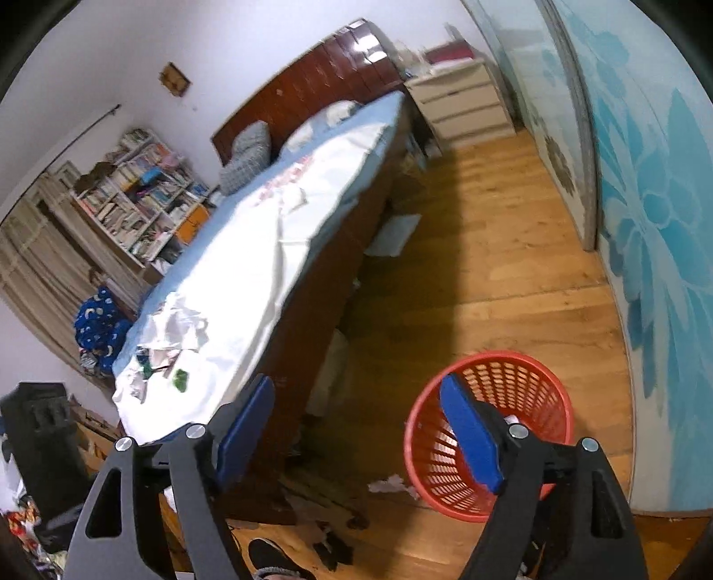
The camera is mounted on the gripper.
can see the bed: Yes.
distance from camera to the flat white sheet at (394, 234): 121.4cm.
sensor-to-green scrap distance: 35.0cm.
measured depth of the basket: 37.5cm.
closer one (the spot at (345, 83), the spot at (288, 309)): The spot at (288, 309).
